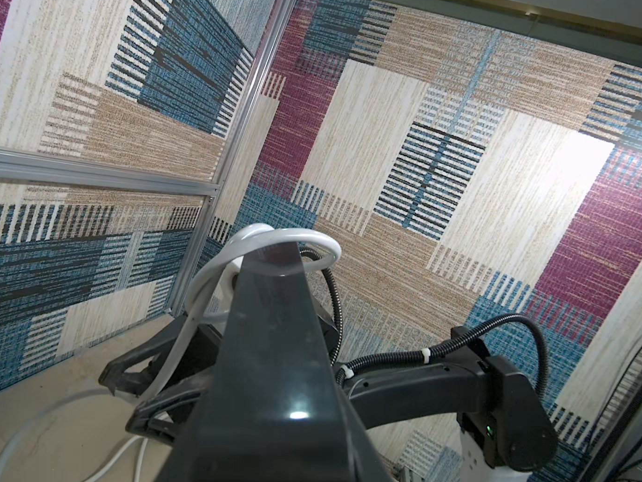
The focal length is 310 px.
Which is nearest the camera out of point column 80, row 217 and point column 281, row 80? point column 80, row 217
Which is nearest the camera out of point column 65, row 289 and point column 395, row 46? point column 65, row 289
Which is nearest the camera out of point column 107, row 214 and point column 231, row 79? point column 107, row 214
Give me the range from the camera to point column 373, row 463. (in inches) ~2.8 in
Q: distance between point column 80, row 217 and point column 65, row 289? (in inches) ~5.4 in
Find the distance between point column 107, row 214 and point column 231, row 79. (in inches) ~16.1 in
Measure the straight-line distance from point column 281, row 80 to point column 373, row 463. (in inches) ~33.3 in
